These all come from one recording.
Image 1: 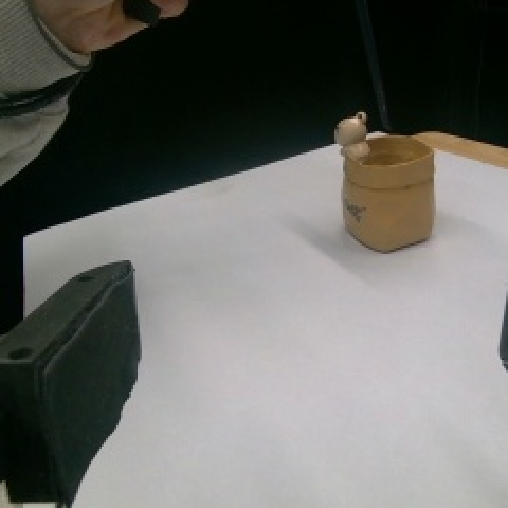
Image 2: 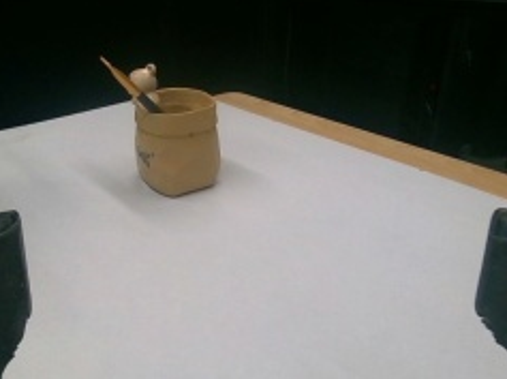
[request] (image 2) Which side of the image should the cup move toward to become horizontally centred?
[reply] Right
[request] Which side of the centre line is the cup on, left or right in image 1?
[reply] Right
